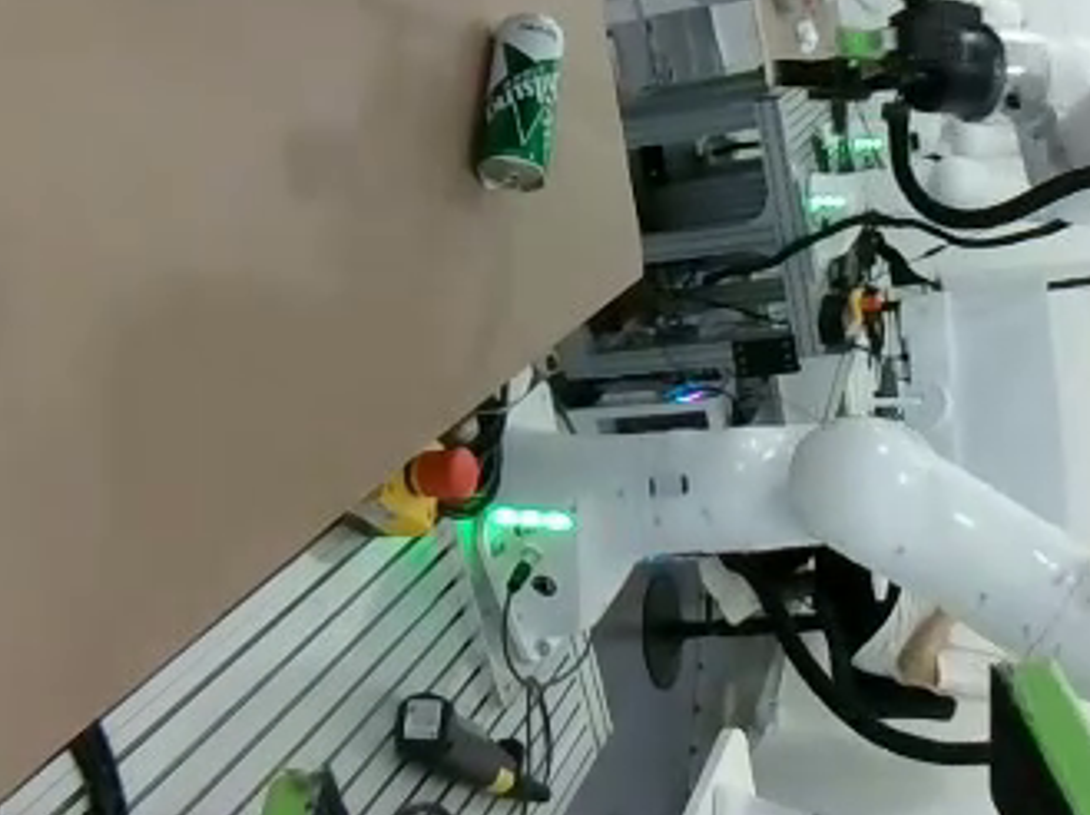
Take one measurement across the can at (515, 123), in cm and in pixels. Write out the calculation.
Physical size ≈ 12.3 cm
Endpoints: (509, 186), (526, 15)
Size in the image = √((526 − 509)² + (186 − 15)²) = 172 px
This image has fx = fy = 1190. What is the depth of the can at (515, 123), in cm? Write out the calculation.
Distance from the camera = focal length × physical size / size in the image = 1190 × 12.3 / 172 = 85.1 cm
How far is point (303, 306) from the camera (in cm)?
62.8
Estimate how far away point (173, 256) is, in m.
0.529
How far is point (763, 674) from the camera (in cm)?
444.2
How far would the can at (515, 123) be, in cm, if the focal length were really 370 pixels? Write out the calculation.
Distance from the camera = focal length × physical size / size in the image = 370 × 12.3 / 172 = 26.5 cm
